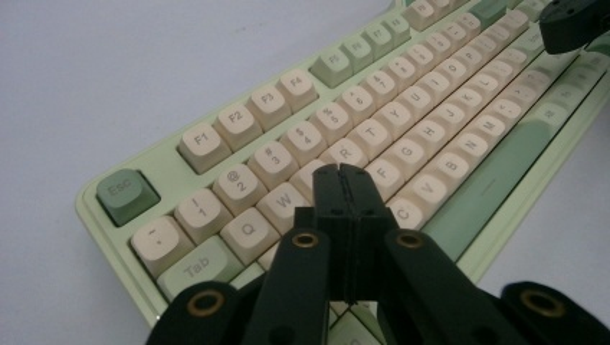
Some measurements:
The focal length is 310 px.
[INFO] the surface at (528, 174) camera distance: 155 millimetres
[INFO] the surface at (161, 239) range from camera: 117 millimetres
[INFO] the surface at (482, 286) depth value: 146 millimetres
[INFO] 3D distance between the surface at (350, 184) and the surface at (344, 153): 64 millimetres
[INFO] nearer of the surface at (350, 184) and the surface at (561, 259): The surface at (350, 184)
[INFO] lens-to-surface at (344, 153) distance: 147 millimetres
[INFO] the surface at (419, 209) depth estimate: 134 millimetres
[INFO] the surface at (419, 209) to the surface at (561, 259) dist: 87 millimetres
